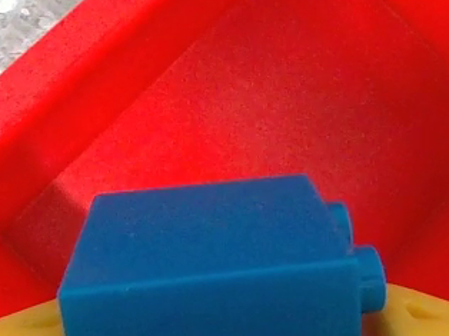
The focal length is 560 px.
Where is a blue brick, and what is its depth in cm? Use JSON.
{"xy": [213, 312], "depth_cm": 7.3}
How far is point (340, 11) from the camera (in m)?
0.19
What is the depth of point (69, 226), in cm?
17.3
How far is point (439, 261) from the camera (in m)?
0.16
